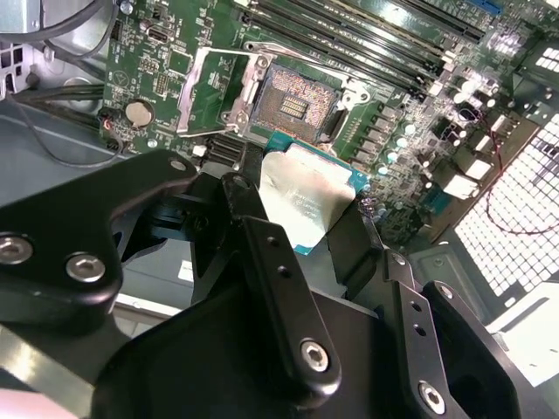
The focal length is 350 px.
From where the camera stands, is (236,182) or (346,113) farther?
(346,113)

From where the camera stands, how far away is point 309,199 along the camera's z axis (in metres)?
0.144

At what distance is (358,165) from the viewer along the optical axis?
29.7cm

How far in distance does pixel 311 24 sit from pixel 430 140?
136 mm

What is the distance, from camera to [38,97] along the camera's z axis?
0.903 feet

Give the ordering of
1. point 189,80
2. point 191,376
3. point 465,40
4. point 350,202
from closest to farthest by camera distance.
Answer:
point 191,376
point 350,202
point 189,80
point 465,40

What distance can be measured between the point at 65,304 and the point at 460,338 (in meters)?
0.097

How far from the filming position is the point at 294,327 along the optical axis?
65mm

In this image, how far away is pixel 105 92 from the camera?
10.63 inches

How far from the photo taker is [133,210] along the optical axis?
8.3cm

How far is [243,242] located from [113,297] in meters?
0.033

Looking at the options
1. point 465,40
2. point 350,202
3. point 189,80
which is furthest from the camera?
point 465,40

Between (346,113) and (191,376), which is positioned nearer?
(191,376)

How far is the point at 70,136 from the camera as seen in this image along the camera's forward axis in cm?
28.5

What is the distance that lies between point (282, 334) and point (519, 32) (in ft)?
0.942

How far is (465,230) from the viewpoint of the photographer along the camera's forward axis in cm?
28.2

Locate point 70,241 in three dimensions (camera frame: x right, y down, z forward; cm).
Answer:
(-3.9, 0.6, 6.4)

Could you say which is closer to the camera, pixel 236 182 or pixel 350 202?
pixel 236 182

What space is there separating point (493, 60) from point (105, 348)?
302 mm

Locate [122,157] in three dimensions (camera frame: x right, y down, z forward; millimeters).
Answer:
(-132, -43, 292)

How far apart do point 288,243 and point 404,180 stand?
252mm

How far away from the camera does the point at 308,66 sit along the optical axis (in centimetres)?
25.5

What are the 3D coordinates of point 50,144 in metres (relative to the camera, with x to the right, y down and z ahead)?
(-0.179, -0.050, 0.269)
